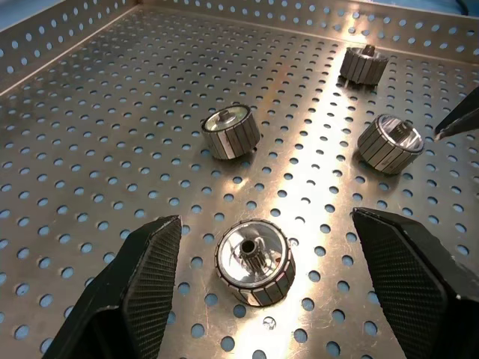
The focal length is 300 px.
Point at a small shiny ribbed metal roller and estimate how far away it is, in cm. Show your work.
Location: (232, 134)
Opposite edges: (207, 142), (255, 123)
Span in the image = √((255 - 207)² + (142 - 123)²) = 52 px
Actual span ≈ 3.3 cm
Depth = focal length × actual span / span in the image = 300 × 3.3 / 52 = 19.0 cm
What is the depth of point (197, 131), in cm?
22.6
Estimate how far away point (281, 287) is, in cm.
13.4
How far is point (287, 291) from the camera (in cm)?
14.0
